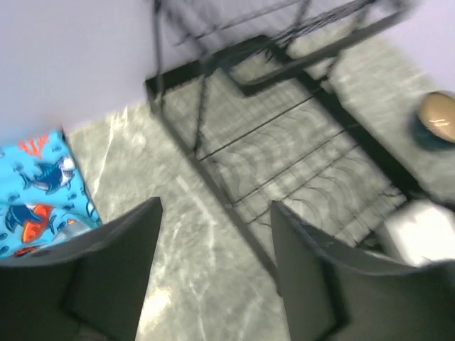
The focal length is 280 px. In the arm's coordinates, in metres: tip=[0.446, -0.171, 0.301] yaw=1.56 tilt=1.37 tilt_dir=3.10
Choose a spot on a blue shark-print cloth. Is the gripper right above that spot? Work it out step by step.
Blue shark-print cloth: at (45, 197)
Spot straight below the gripper: (198, 277)
Error right in the image ≈ -0.234 m
Error up in the image ≈ 0.102 m
Image right, in the arm's axes = (cos(yaw), sin(yaw)) = (cos(1.56), sin(1.56)) = (0.011, 1.000)
Image up, in the arm's axes = (-sin(yaw), cos(yaw)) = (-1.000, 0.011)
Move = error right * image right + error up * image up = -0.234 * (0.011, 1.000) + 0.102 * (-1.000, 0.011) = (-0.105, -0.233) m
Goal = tip + move = (0.446, -0.171) + (-0.105, -0.233) = (0.341, -0.404) m
Distance to move = sqrt((-0.105)^2 + (-0.233)^2) = 0.256 m
Lined up (within 0.02 m)? 0.256 >= 0.02, so no
